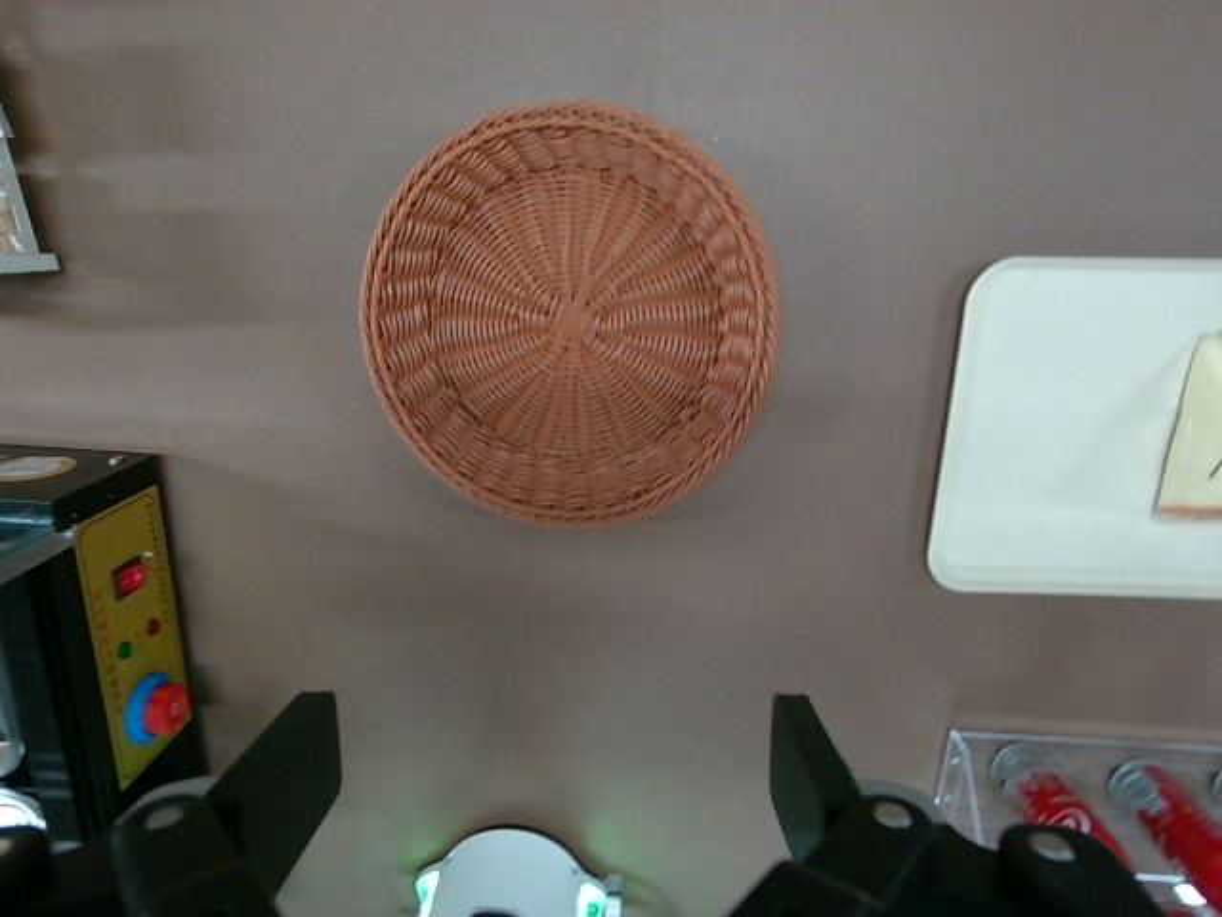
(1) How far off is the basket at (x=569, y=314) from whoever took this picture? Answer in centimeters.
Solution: 55.9 cm
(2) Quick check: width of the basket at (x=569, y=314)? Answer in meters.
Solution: 0.290 m
